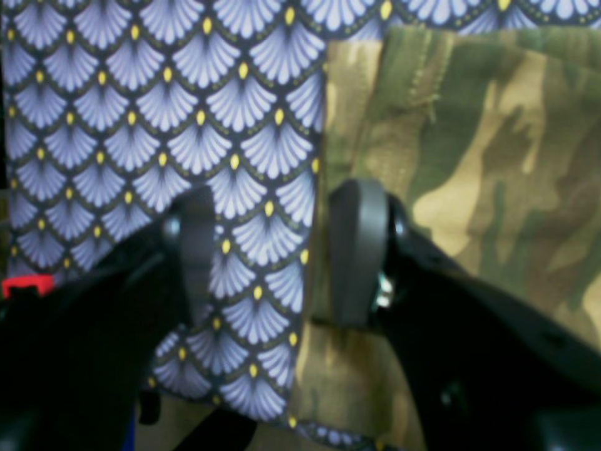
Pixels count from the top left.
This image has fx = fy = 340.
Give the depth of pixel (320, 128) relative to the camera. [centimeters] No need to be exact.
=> ~14 cm.
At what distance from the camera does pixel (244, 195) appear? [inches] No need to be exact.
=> ~6 in.
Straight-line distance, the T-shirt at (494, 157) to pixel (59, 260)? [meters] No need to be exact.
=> ~0.22 m.
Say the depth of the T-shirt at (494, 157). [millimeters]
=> ~130 mm.
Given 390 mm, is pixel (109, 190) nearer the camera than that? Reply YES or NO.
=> YES.
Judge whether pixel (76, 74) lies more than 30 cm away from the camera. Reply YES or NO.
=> NO.
